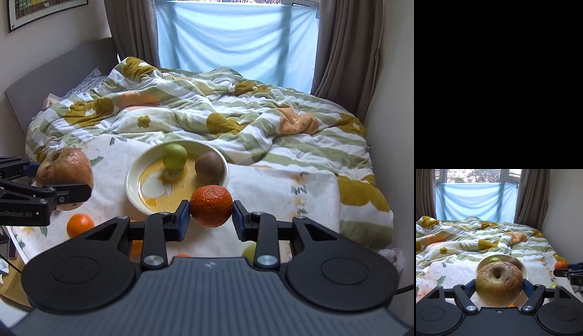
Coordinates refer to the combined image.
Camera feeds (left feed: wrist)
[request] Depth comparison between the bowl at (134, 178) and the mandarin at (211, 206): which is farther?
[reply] The bowl sits farther back.
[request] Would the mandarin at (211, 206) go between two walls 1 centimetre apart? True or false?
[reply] False.
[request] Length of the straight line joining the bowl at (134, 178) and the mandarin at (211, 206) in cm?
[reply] Approximately 28.6 centimetres.
